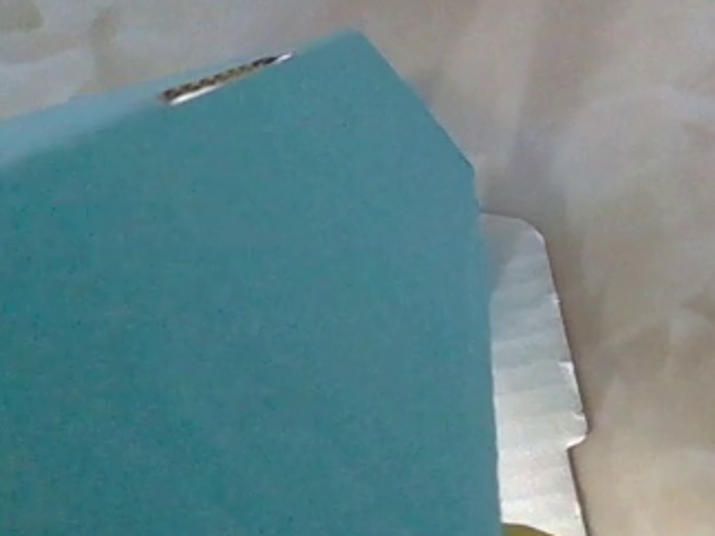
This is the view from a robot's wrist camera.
Operator: Of the two, pixel <82, 80> and pixel <641, 402>, which one is farther back?
Robot: Pixel <82, 80>
Operator: Guess how far pixel <515, 131> is from the lens. [cm]
Robot: 13.6 centimeters
Operator: depth of pixel <543, 380>
[cm]
Robot: 13.4 centimeters
Operator: the camera and pixel <627, 212> less than 9 centimeters apart?
Robot: No
Operator: How far from the camera would you say pixel <621, 76> is, in cm?
Robot: 12.8 centimeters
Operator: Looking at this photo, what's the depth of pixel <552, 506>, in cm?
Robot: 13.4 centimeters
Operator: Calculate the distance from pixel <627, 212> to pixel <515, 131>. [cm]
Robot: 2.2 centimeters
